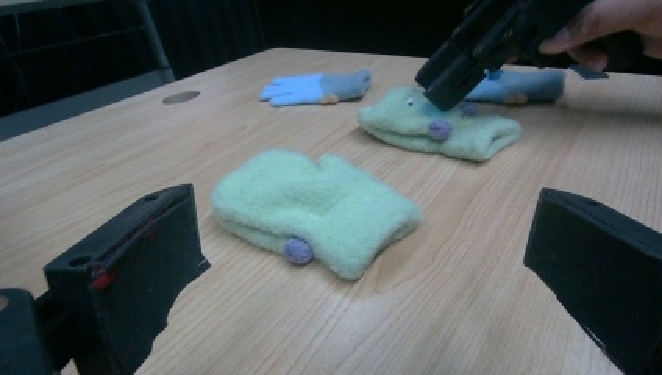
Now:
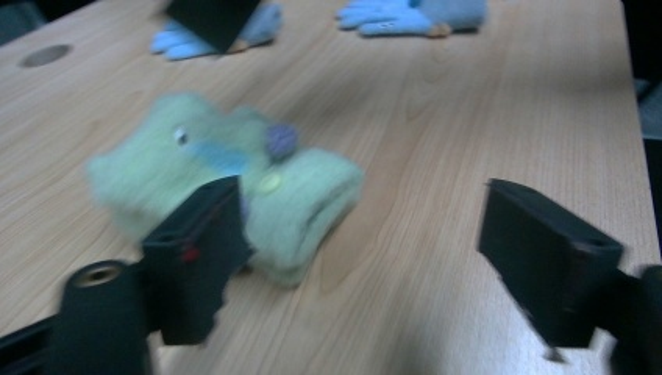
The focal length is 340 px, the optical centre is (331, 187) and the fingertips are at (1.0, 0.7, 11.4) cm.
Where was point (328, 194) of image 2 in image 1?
[389, 220]
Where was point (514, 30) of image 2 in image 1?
[594, 103]
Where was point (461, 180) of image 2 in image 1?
[525, 220]
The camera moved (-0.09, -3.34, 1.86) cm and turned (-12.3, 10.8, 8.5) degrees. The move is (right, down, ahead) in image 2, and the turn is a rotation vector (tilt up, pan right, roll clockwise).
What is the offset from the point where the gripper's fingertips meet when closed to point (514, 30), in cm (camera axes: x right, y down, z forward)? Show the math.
Same point in image 1: (594, 103)
Lens distortion: small
Corrected for the turn = (594, 103) rotated by (12.3, -10.8, -8.5) degrees = (502, 2)
Shift in y = 2 - 30 = -28 px
Pixels from centre = 2 - 187 = -185 px
Depth = (focal length * move down - pixels from centre * move ahead) / shift = (340 * (-3.34) - (-185) * 1.86) / (-28) = (-1135.6 - (-344.1)) / (-28) = -791.5 / (-28) = 28.3 cm
Right of the camera ≈ 15.4 cm
Down from the camera ≈ -13.3 cm
From the fingertips = (right, down, depth) - fingertips = (15.4, -13.3, 28.3) - (1.0, 0.7, 11.4) = (14.4, -14.0, 16.9) cm
Is that point where the fingertips would close? no
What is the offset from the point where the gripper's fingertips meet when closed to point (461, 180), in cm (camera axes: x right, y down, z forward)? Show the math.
Same point in image 1: (525, 220)
Lens distortion: small
Corrected for the turn = (525, 220) rotated by (12.3, -10.8, -8.5) degrees = (446, 125)
Shift in y = 125 - 180 = -55 px
Pixels from centre = 125 - 187 = -62 px
Depth = (focal length * move down - pixels from centre * move ahead) / shift = (340 * (-3.34) - (-62) * 1.86) / (-55) = (-1135.6 - (-115.32)) / (-55) = -1020.28 / (-55) = 18.6 cm
Right of the camera = (x - centre x) * depth / focal length = (461 - 331) * 18.6 / 340 = 7.1 cm
Down from the camera = (y - centre y) * depth / focal length = (180 - 187) * 18.6 / 340 = -0.4 cm
From the fingertips = (right, down, depth) - fingertips = (7.1, -0.4, 18.6) - (1.0, 0.7, 11.4) = (6.1, -1.1, 7.2) cm
Is that point where the fingertips would close? no
